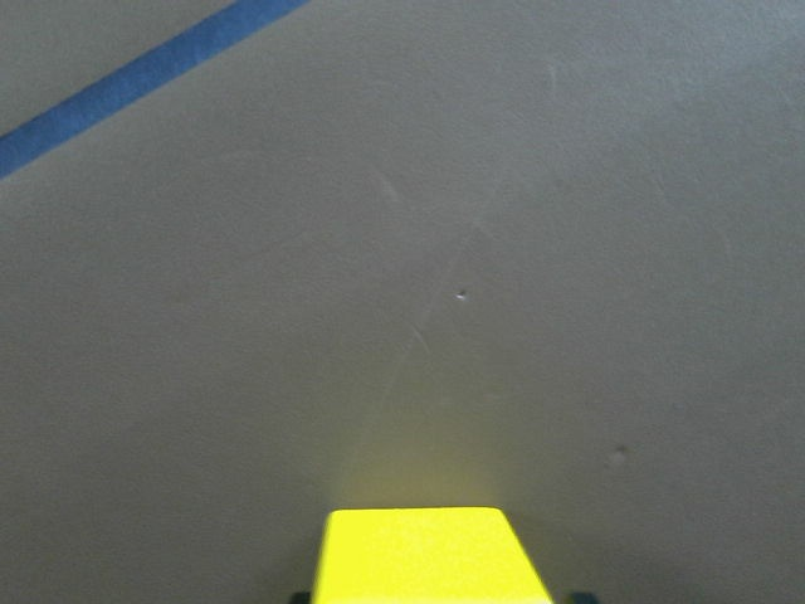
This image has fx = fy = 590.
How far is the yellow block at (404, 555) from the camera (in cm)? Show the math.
True size ≈ 4.9 cm
Endpoints: (321, 555), (526, 555)
Size in the image = 526 − 321 = 205 px
Distance = focal length × true size ÷ size in the image = 590 × 4.9 ÷ 205 = 14.1 cm
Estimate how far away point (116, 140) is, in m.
0.16
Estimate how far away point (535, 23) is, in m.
0.16
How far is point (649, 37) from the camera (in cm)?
16.4
